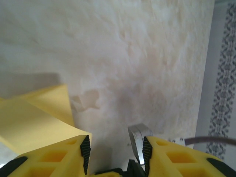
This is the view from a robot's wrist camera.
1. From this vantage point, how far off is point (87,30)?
Along the camera's viewing axis, point (87,30) is 167 mm out.
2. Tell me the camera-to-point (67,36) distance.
The estimated depth of point (67,36) from the camera is 151 mm.
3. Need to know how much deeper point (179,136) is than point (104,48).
The front-to-back separation from point (104,48) back to point (179,136) is 271 mm.
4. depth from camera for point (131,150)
Relative to the camera, point (131,150) sits at a depth of 265 mm.
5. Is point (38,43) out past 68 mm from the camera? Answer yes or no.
yes
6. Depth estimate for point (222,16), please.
Point (222,16) lies at roughly 627 mm from the camera.
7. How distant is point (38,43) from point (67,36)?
A straight line from point (67,36) to point (38,43) would be 32 mm long.
